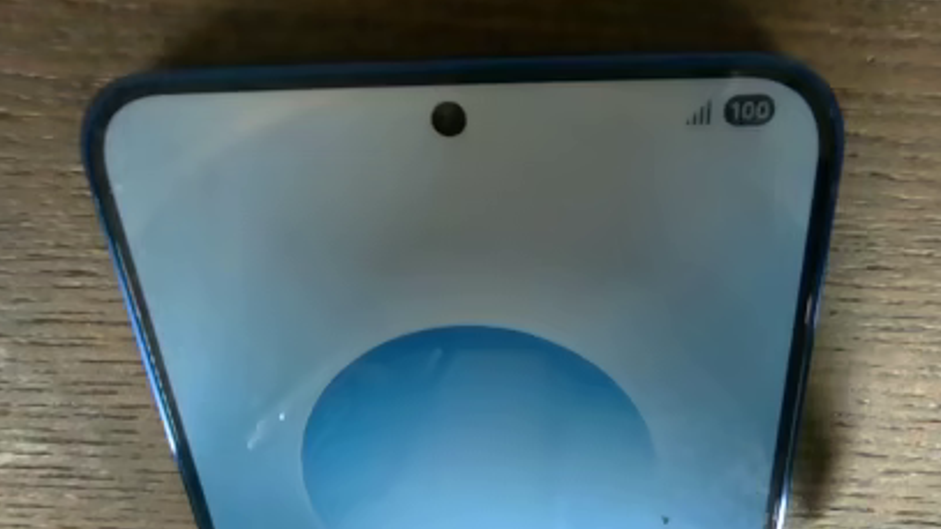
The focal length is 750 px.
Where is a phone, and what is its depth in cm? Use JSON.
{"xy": [470, 259], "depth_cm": 7.7}
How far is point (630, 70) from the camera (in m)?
0.069
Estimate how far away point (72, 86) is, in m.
0.081
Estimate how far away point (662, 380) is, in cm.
8.4
